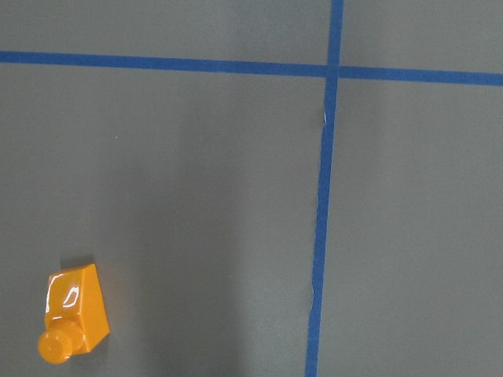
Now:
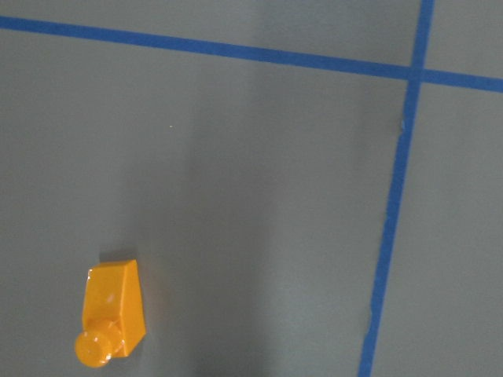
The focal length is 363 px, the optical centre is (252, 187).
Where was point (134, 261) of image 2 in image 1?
[93, 265]
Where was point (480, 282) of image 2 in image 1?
[408, 253]
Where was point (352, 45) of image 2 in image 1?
[273, 50]
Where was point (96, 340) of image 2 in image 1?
[57, 338]
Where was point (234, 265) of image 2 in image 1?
[185, 259]
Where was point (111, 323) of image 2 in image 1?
[73, 323]
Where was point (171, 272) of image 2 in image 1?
[128, 272]
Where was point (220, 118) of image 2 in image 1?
[160, 126]
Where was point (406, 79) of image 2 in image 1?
[324, 76]
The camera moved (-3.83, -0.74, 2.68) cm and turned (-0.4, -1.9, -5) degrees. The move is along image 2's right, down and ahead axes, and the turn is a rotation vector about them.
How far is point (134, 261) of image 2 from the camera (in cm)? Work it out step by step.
Same point in image 1: (93, 265)
Lens distortion: small
With the camera's turn undone = (93, 265) rotated by (0.4, 1.9, 5) degrees = (101, 248)
Disparity in x = 101 − 134 = -33 px
Pixels from centre = 101 − 252 = -151 px
Depth = (focal length × move right − pixels from centre × move ahead) / disparity = (363 × (-3.83) − (-151) × 2.68) / (-33) = (-1390.29 − (-404.68)) / (-33) = -985.61 / (-33) = 29.9 cm
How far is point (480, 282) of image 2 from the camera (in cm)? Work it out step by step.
Same point in image 1: (408, 253)
Lens distortion: small
With the camera's turn undone = (408, 253) rotated by (0.4, 1.9, 5) degrees = (416, 265)
Disparity in x = 416 − 480 = -64 px
Pixels from centre = 416 − 252 = 164 px
Depth = (focal length × move right − pixels from centre × move ahead) / disparity = (363 × (-3.83) − 164 × 2.68) / (-64) = (-1390.29 − 439.52) / (-64) = -1829.81 / (-64) = 28.6 cm
